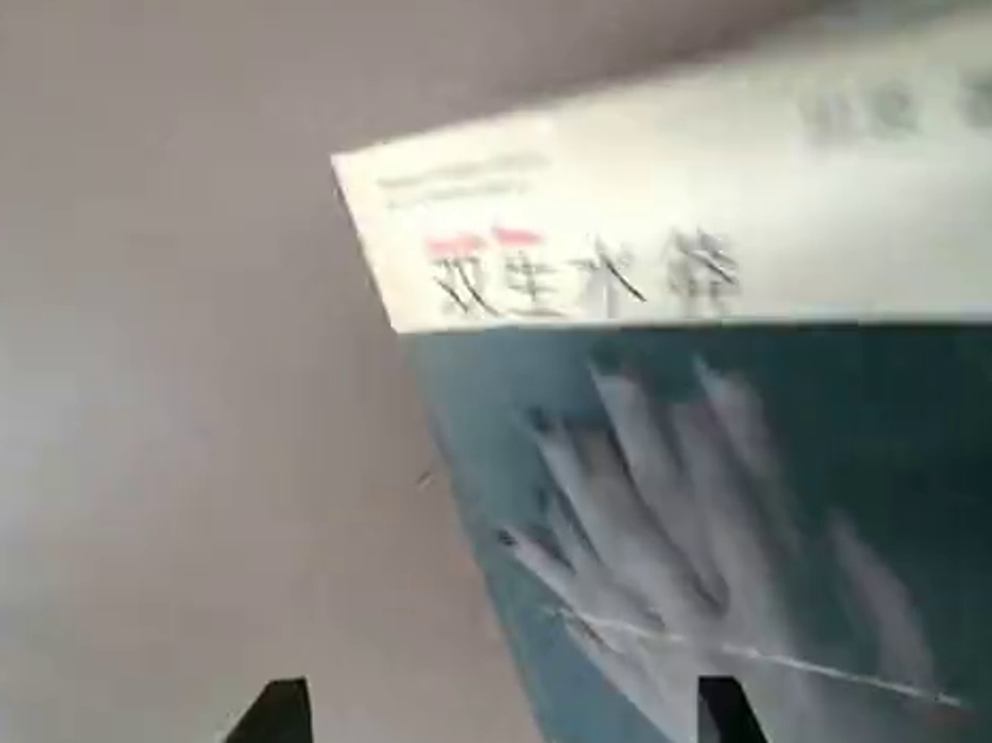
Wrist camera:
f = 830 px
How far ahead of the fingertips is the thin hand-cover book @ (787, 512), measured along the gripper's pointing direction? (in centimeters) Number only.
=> 4.1
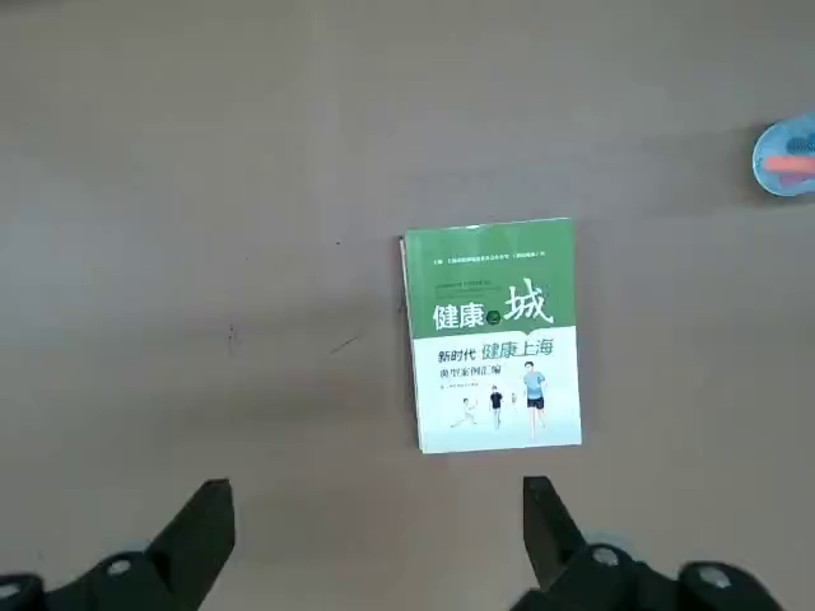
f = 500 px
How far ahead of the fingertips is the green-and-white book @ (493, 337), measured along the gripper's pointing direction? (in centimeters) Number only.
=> 36.4
